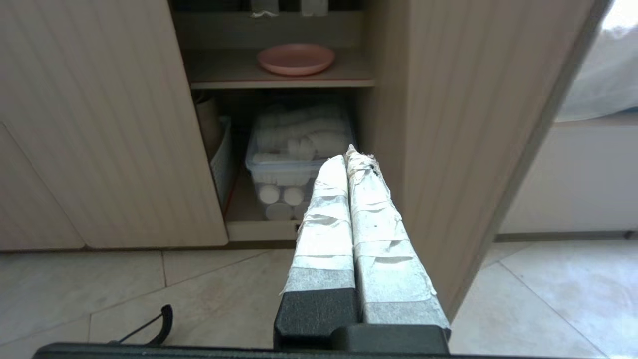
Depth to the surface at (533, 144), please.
Roughly 28.7 centimeters.
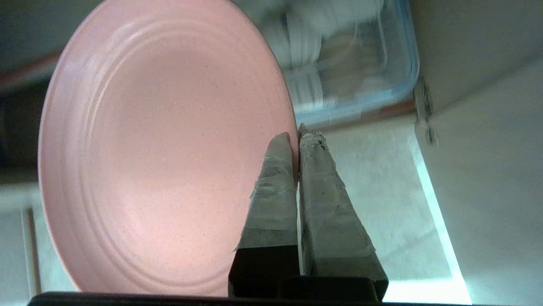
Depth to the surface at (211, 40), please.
Roughly 16.0 centimeters.
